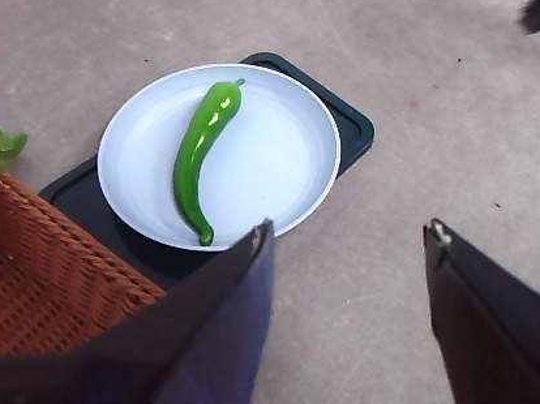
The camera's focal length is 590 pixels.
To reach the brown woven wicker basket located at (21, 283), the hand has to go left.
The left/right gap between the gripper fingers and the plate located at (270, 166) measures 7 cm left.
Projected onto the approach axis, the distance from the fingertips to the plate comes to 37 cm.
